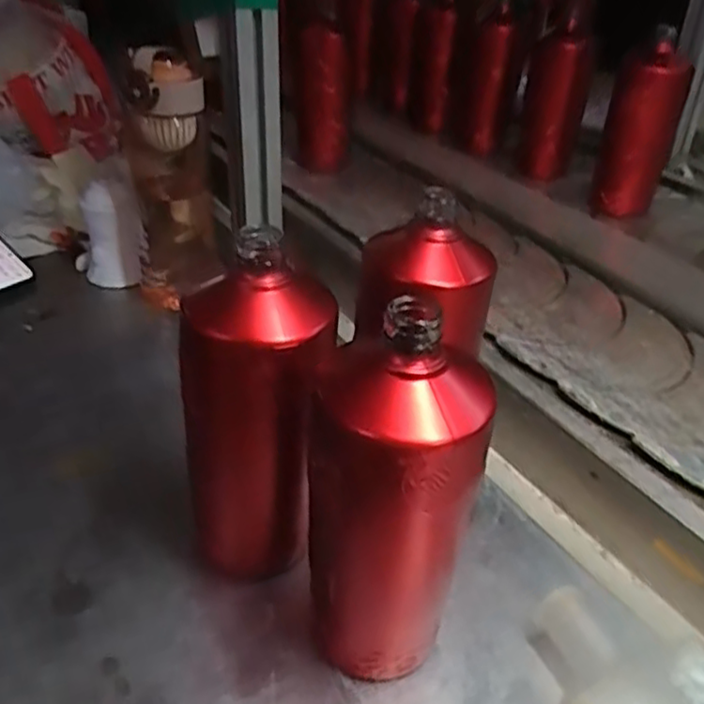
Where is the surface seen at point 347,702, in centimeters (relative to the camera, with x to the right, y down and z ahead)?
(-0.2, 18.6, 36.9)

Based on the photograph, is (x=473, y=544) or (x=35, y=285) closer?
(x=473, y=544)

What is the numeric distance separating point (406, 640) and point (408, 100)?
1.16 metres

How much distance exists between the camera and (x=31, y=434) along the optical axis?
522mm

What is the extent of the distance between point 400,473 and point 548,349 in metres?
0.38

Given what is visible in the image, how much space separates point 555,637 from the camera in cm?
39.2

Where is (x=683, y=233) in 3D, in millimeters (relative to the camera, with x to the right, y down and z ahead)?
(410, -147, 862)

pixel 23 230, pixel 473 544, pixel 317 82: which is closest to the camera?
pixel 473 544

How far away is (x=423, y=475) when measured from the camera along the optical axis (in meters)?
0.29

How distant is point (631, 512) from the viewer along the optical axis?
484mm

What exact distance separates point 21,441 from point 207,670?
0.24 meters

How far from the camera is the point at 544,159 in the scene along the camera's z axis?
1.03 metres

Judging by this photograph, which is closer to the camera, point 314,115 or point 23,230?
point 23,230

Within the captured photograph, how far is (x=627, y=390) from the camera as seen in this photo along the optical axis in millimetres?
594

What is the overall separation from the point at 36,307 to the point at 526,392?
1.494 ft

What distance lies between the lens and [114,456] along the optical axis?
49.3 centimetres

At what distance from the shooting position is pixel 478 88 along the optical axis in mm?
1145

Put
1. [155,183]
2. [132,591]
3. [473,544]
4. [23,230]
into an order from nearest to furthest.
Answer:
[132,591] < [473,544] < [155,183] < [23,230]

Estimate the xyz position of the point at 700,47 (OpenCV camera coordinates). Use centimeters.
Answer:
(52.2, -45.6, 104.4)

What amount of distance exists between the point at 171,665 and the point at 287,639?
6.5 cm

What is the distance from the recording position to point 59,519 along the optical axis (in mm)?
447

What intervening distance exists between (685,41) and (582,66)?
0.20 m
